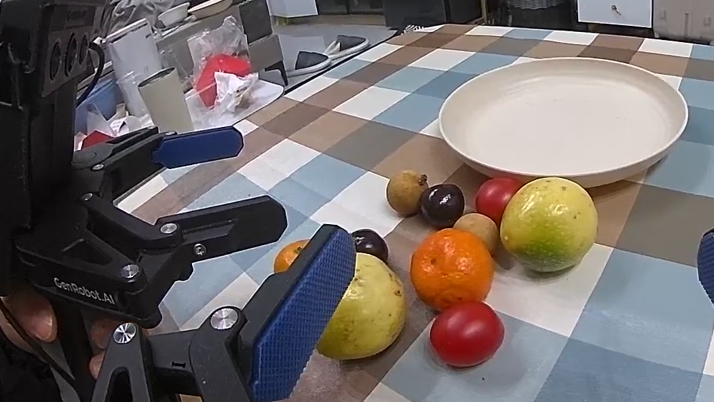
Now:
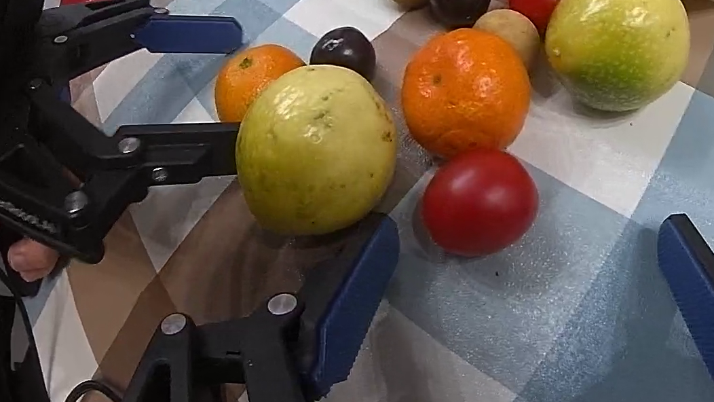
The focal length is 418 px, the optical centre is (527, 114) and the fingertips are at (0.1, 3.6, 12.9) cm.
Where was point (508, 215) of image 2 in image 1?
[487, 340]
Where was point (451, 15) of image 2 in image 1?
[437, 219]
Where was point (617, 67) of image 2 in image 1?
[544, 243]
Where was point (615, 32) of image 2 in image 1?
[540, 221]
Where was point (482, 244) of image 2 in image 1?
[471, 359]
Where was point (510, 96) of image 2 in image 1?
[480, 268]
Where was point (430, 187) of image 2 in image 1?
[434, 324]
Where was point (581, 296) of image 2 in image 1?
[541, 386]
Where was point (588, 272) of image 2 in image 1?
[545, 371]
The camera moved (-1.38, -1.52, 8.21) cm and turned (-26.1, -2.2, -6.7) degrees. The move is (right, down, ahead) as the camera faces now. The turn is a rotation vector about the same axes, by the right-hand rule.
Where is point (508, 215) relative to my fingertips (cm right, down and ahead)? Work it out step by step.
Same point in image 1: (487, 340)
Lens distortion: too large to triangulate
Depth ≈ 11.7 cm
Right of the camera = (x - centre x) · depth / focal length = (508 - 527) · 11.7 / 418 = -0.5 cm
Down from the camera = (y - centre y) · depth / focal length = (215 - 114) · 11.7 / 418 = 2.8 cm
Offset = (right, down, depth) - fingertips = (-0.5, 2.8, 11.7) - (0.1, 3.6, 12.9) = (-0.6, -0.8, -1.2) cm
If I closed now, would that point be between the fingertips? maybe
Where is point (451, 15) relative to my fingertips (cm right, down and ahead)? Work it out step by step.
Same point in image 1: (437, 219)
Lens distortion: small
Without the rotation = (437, 219) rotated by (26.1, 2.2, 6.7) degrees = (454, 15)
Parallax in x = 454 - 451 = 3 px, too small to triangulate
Depth ≈ 18.4 cm
Right of the camera ≈ -3.5 cm
Down from the camera ≈ -4.5 cm
Offset = (right, down, depth) - fingertips = (-3.5, -4.5, 18.4) - (0.1, 3.6, 12.9) = (-3.6, -8.1, 5.5) cm
If I closed now, would that point be between the fingertips? no
